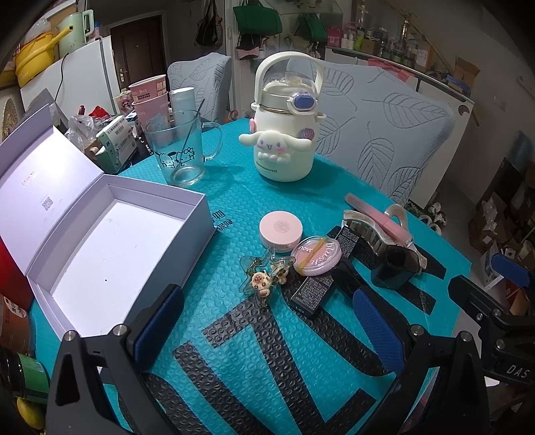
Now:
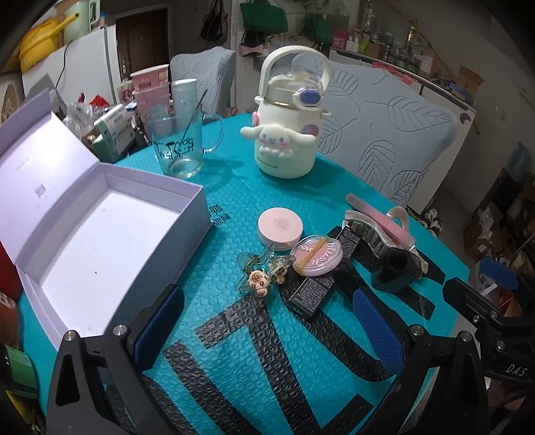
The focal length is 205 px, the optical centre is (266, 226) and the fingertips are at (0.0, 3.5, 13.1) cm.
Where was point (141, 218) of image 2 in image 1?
[147, 226]
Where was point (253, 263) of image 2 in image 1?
[256, 265]
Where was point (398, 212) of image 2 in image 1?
[396, 209]
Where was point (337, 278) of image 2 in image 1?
[336, 278]
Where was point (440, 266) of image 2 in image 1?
[441, 260]
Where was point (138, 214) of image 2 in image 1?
[144, 222]
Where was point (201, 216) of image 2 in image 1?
[205, 222]
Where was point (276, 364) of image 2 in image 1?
[280, 361]
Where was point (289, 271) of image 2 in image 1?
[290, 271]
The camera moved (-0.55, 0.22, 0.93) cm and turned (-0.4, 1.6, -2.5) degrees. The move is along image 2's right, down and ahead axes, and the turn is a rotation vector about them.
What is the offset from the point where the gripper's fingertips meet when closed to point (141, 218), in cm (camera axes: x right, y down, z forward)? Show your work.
Same point in image 1: (147, 226)
Lens distortion: too large to triangulate
Depth by eye ≈ 24.3 cm
Right of the camera ≈ -17.1 cm
Down from the camera ≈ -1.2 cm
Offset = (right, down, depth) - fingertips = (-17.1, -1.2, 24.3) - (0.0, 3.5, 13.1) = (-17.1, -4.7, 11.2) cm
Would closing now pinch that exact spot? no
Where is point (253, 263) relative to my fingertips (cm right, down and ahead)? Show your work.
Same point in image 1: (256, 265)
Lens distortion: small
With the camera's turn undone = (256, 265) rotated by (0.4, -1.6, 2.5) degrees = (249, 263)
Parallax in x = 249 - 253 = -4 px, too small to triangulate
Depth by eye ≈ 18.7 cm
Right of the camera = (x - centre x) · depth / focal length = (253 - 266) · 18.7 / 205 = -1.2 cm
Down from the camera = (y - centre y) · depth / focal length = (263 - 226) · 18.7 / 205 = 3.4 cm
Offset = (right, down, depth) - fingertips = (-1.2, 3.4, 18.7) - (0.0, 3.5, 13.1) = (-1.2, -0.1, 5.6) cm
Would closing now pinch that exact spot? no
